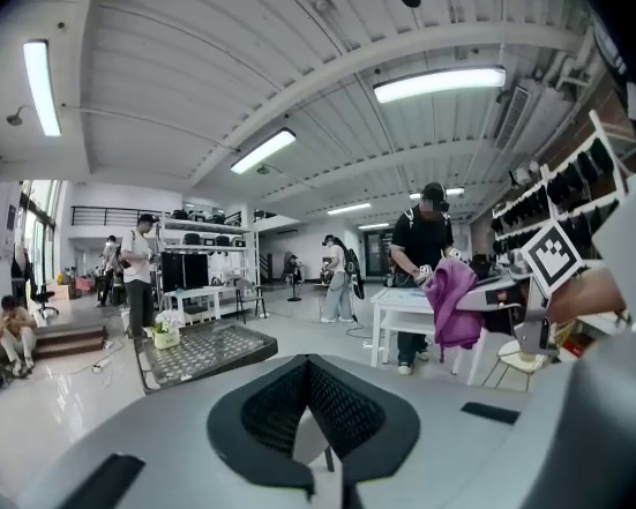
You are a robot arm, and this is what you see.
* **more remote of point x=359, y=307 and point x=202, y=345:** point x=359, y=307
* **point x=230, y=132 depth (from camera):** 2.02 meters
* **distance between point x=359, y=307 and point x=289, y=244:** 3.04 meters
* **farther of point x=225, y=176 and point x=289, y=244:** point x=289, y=244
* **point-to-point distance point x=245, y=274–point x=230, y=132:** 3.05 meters
* **point-to-point distance point x=346, y=343–point x=225, y=176:** 3.79 meters
